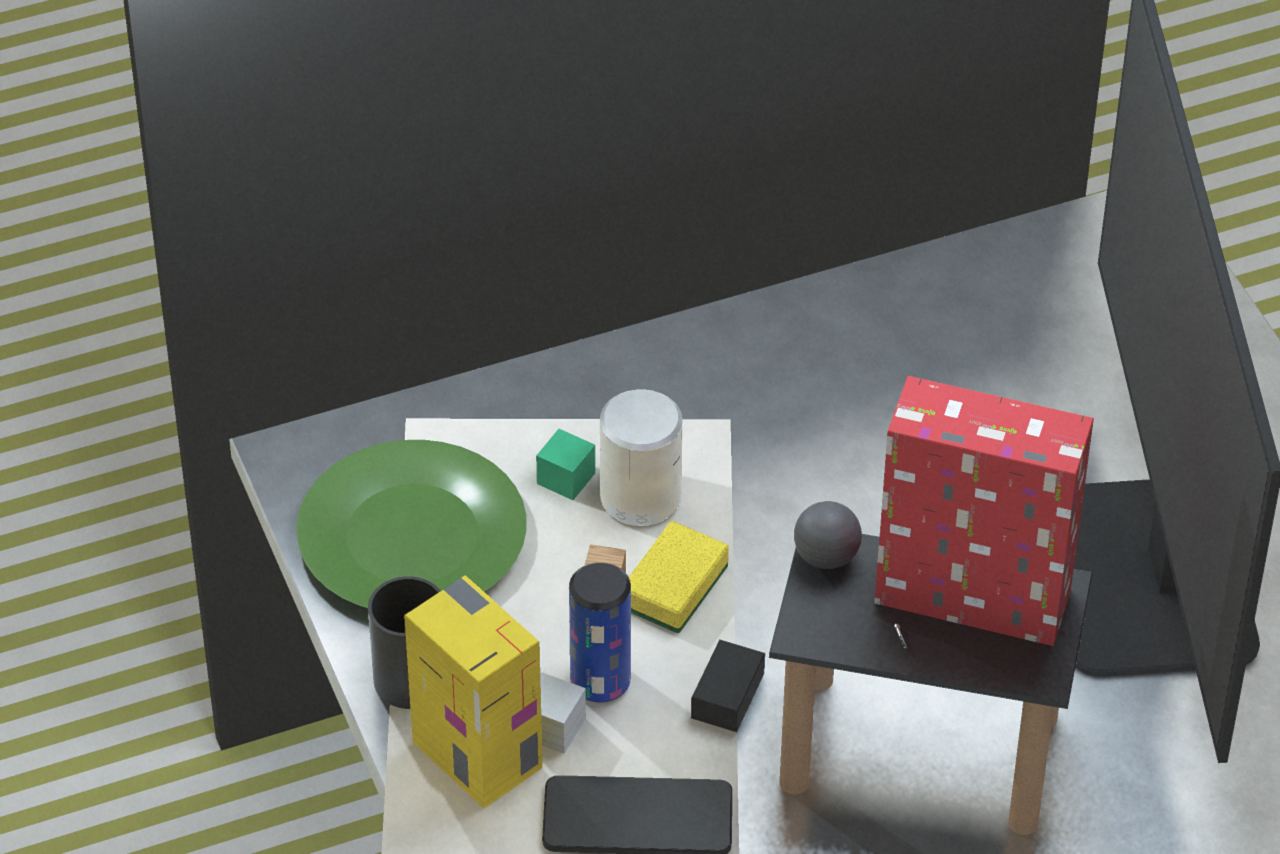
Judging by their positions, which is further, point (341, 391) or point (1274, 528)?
point (341, 391)

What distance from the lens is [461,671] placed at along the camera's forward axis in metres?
3.186

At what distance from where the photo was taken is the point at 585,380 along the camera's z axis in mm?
3637

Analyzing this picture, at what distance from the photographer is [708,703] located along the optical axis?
334.0 cm

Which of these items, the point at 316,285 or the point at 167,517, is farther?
the point at 167,517

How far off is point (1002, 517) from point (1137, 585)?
1.339 ft

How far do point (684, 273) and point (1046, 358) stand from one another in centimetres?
43.3

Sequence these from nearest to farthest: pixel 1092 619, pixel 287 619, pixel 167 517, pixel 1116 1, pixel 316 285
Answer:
pixel 1092 619
pixel 316 285
pixel 287 619
pixel 167 517
pixel 1116 1

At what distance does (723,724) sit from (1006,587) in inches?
13.06

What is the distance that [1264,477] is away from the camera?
2959mm

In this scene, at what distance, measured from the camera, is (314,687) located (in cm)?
415.8

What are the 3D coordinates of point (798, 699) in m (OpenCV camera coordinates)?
(0.132, 0.226, 3.215)

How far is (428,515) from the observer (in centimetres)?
351.7

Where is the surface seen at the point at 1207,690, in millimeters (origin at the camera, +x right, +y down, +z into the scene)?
(472, 219, 3221)

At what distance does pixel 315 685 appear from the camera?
163.62 inches

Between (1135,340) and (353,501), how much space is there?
720mm

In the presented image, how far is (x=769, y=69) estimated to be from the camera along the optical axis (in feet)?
12.304
